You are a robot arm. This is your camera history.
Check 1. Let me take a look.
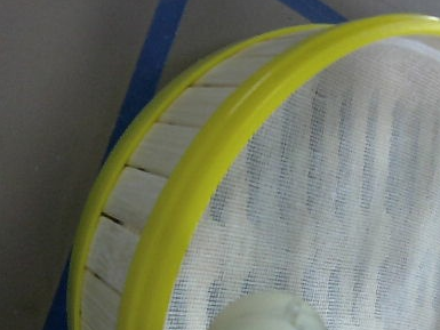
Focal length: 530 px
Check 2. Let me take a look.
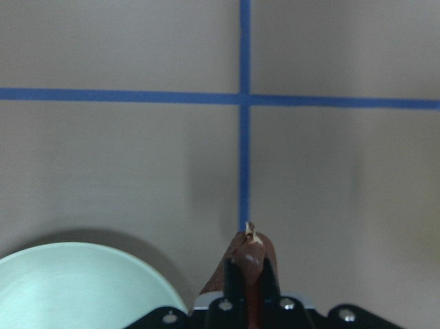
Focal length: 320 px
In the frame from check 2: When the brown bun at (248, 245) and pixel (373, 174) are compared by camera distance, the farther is pixel (373, 174).
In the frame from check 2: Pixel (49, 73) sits 0.262 meters from the camera.
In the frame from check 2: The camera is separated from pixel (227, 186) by 0.282 meters.
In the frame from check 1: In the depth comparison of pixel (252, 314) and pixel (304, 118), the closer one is pixel (252, 314).
